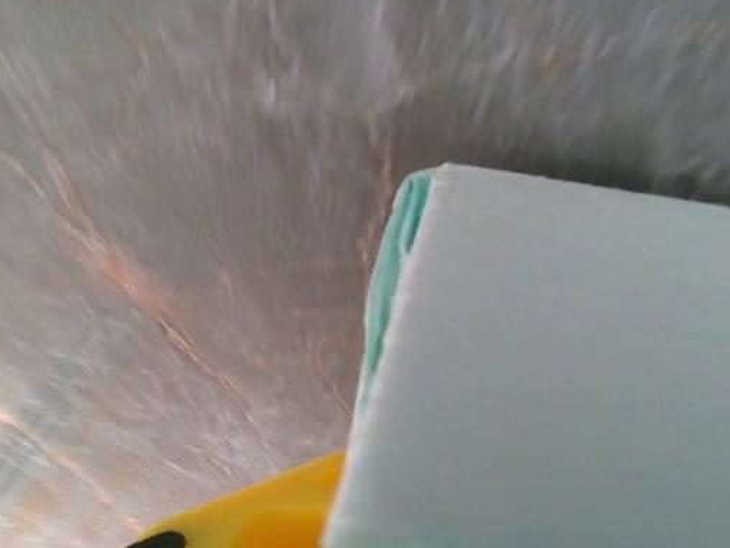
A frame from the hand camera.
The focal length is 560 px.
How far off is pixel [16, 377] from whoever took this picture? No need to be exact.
About 15 centimetres
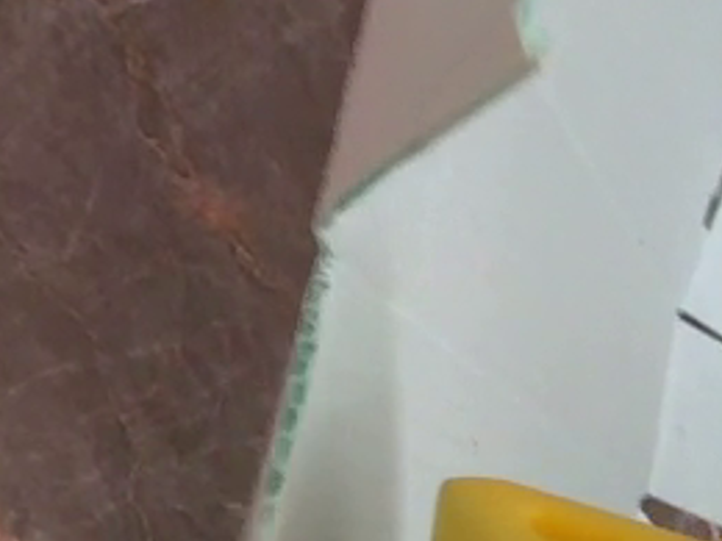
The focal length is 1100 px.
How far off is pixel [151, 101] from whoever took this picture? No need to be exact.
About 30 centimetres
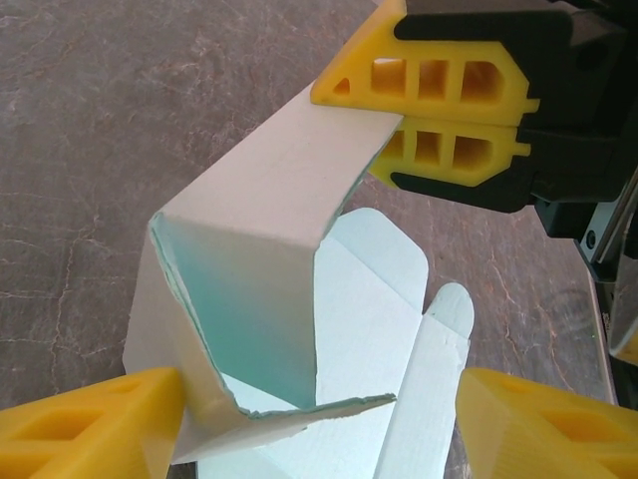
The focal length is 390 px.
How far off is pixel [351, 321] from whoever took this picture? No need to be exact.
About 25 centimetres
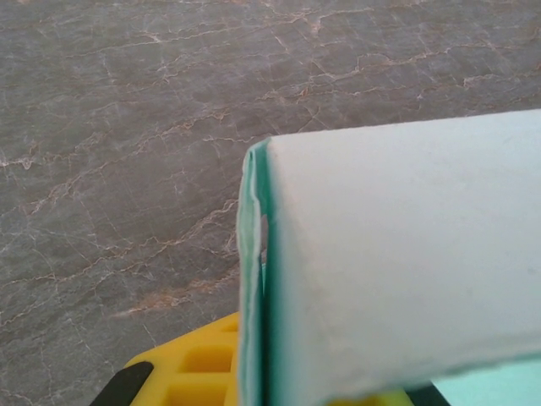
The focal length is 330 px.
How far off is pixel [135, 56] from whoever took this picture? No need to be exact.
About 26 centimetres
